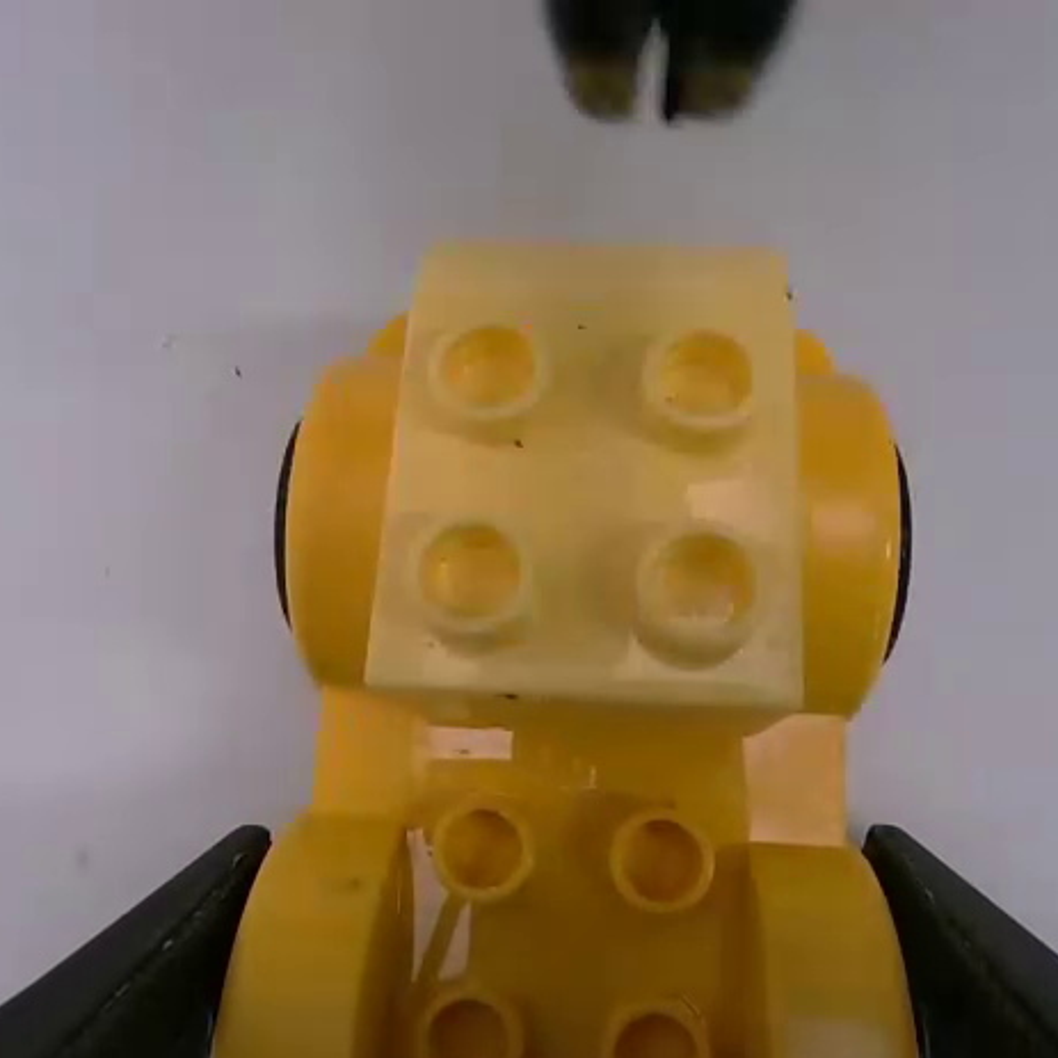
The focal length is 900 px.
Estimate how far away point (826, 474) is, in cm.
8.0
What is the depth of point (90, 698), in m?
0.110
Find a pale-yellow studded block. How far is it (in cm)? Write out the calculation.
Pixel: (590, 542)
Endpoints: (391, 464), (797, 481)
Size in pixels = sqrt((797 - 391)^2 + (481 - 464)^2) = 406 px
True size ≈ 3.3 cm
Distance = focal length * true size / size in pixels = 900 * 3.3 / 406 = 7.3 cm
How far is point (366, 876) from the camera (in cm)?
7.7
